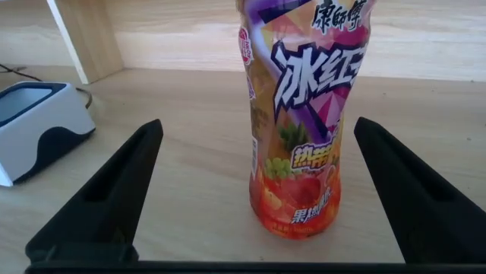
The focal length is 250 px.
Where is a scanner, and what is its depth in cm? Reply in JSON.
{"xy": [34, 130], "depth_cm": 24.8}
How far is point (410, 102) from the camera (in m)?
0.335
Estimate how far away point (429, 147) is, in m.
0.251
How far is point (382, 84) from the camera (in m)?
0.391
